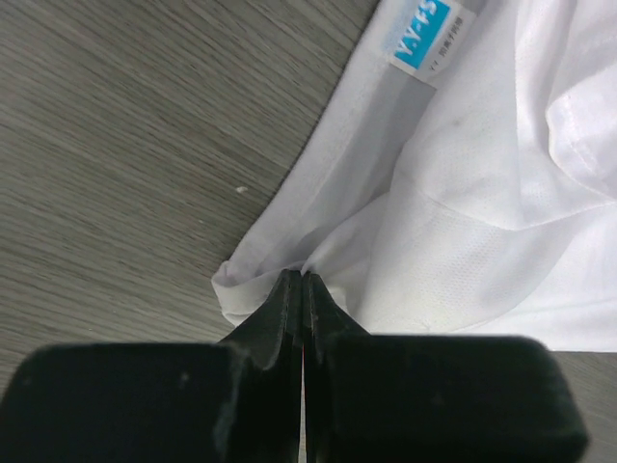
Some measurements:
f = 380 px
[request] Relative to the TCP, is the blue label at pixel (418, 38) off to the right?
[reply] yes
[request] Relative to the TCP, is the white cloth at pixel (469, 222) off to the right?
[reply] yes
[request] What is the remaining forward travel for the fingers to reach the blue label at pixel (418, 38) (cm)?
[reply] 4.6 cm
